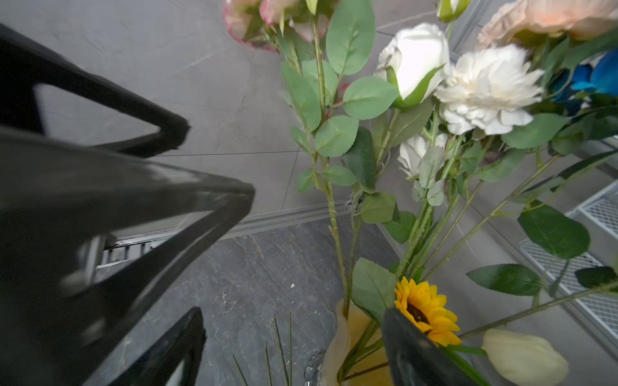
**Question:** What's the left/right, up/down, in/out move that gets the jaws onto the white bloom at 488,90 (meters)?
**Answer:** It's 0.142 m to the right, 0.080 m up and 0.115 m forward.

